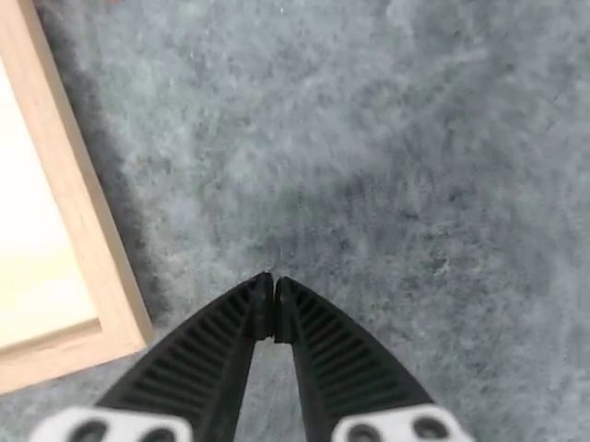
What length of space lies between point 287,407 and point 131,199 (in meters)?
0.09

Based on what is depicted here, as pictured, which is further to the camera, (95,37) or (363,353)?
(95,37)

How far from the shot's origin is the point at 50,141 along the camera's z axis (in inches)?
4.69

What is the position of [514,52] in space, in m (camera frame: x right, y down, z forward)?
(0.067, -0.049, 0.126)

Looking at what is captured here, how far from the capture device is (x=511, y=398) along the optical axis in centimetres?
14.0

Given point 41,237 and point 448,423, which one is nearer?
point 448,423

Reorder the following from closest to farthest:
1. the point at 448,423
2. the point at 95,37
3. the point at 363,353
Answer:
the point at 448,423
the point at 363,353
the point at 95,37

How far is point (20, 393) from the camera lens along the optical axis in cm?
13.9

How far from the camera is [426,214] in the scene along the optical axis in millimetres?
132

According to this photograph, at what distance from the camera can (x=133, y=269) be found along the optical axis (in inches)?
5.28

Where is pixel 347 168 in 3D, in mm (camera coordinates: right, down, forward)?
(18, -15, 130)

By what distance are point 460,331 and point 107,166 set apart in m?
0.12

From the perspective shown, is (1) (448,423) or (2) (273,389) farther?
(2) (273,389)

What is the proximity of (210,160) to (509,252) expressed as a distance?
0.324 ft

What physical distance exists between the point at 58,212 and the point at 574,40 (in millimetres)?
166

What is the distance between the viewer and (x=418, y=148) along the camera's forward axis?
5.10 inches

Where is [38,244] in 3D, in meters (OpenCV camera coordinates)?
(-0.078, 0.009, 0.131)

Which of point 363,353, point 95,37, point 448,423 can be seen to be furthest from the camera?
point 95,37

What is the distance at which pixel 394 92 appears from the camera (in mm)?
127

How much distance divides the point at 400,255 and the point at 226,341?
0.06 metres

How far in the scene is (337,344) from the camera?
97 millimetres

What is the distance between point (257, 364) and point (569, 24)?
0.14m

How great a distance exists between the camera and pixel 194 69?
0.414 ft
